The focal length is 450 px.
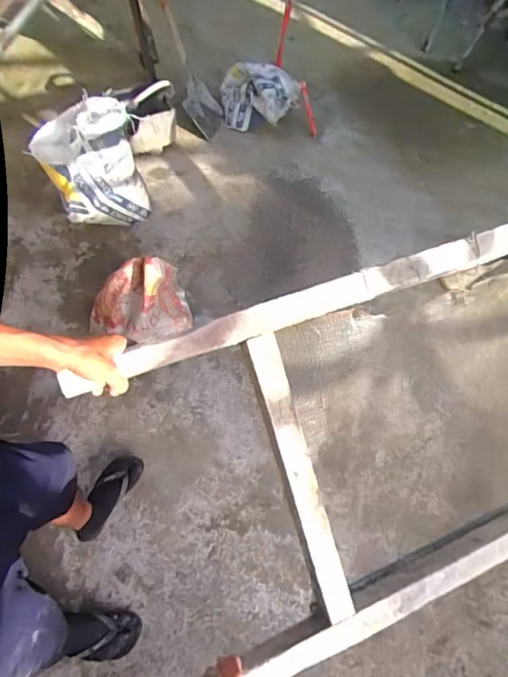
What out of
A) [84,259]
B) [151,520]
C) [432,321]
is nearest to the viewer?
[432,321]

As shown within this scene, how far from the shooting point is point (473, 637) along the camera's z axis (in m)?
1.262

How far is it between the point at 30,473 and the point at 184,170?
165.1 cm

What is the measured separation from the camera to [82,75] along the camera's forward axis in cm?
234.0

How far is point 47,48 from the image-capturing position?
2.319 m

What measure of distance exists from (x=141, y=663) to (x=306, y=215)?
66.41 inches

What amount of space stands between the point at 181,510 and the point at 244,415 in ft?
1.179

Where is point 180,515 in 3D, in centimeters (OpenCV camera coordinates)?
(-22.1, 53.1, 134.6)

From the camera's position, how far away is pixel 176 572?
4.166 ft

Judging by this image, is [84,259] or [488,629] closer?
[488,629]

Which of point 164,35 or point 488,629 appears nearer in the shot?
point 488,629

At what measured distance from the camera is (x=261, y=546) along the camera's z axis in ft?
4.372

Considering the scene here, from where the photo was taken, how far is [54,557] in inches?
49.20

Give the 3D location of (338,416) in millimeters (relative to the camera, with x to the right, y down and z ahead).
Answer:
(142, 132, 757)

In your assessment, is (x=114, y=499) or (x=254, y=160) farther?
(x=254, y=160)

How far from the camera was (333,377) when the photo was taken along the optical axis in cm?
72.0

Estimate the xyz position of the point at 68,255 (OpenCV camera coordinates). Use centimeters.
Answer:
(-73.8, -33.2, 179.3)

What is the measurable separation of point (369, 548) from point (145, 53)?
2.331m

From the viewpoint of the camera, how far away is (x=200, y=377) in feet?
5.206

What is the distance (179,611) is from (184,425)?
0.531 metres

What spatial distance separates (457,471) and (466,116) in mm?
1959

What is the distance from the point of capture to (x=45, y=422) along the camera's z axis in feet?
4.742

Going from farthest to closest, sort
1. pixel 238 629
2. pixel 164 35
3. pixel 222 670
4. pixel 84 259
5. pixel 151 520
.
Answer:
1. pixel 164 35
2. pixel 84 259
3. pixel 151 520
4. pixel 238 629
5. pixel 222 670
